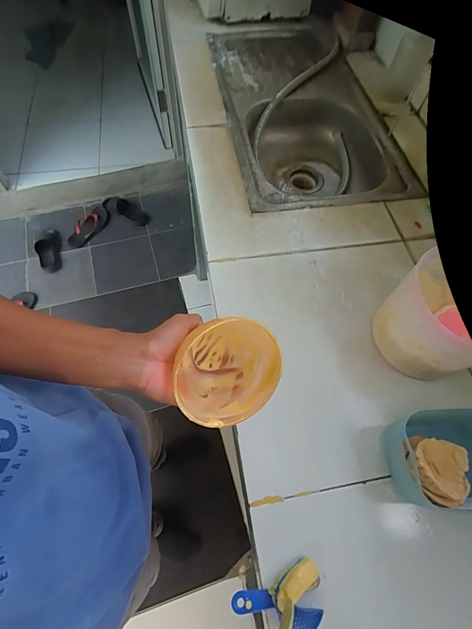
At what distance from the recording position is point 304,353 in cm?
54.1

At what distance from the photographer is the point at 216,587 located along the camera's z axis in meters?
1.017

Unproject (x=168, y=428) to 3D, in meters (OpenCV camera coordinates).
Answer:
(-0.257, 0.434, 1.228)

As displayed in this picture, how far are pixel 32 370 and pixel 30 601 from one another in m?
0.179

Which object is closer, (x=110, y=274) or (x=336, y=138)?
(x=336, y=138)

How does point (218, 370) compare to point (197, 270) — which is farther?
point (197, 270)

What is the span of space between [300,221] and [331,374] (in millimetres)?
322

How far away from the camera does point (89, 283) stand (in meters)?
1.543

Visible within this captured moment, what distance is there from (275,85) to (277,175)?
0.772ft

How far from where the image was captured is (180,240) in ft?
5.221

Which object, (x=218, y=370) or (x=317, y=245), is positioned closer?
(x=218, y=370)

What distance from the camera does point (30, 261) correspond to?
1.575 meters

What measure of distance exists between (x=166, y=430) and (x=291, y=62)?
127.1 cm

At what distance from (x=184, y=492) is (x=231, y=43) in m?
1.497

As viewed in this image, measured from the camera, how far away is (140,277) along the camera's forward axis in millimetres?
1541

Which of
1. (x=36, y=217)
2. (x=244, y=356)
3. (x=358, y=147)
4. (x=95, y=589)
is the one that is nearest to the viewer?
(x=95, y=589)

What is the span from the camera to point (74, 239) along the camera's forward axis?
64.62 inches

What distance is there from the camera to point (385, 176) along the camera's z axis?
2.429 ft

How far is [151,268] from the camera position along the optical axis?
1.562 metres

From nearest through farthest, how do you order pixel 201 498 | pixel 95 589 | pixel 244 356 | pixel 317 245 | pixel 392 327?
1. pixel 95 589
2. pixel 244 356
3. pixel 392 327
4. pixel 317 245
5. pixel 201 498

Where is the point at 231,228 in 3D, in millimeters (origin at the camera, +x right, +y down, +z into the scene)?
(-9, -169, 635)

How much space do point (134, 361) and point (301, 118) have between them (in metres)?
0.851

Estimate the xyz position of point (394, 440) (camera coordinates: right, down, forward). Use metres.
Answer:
(0.226, 0.180, 0.461)
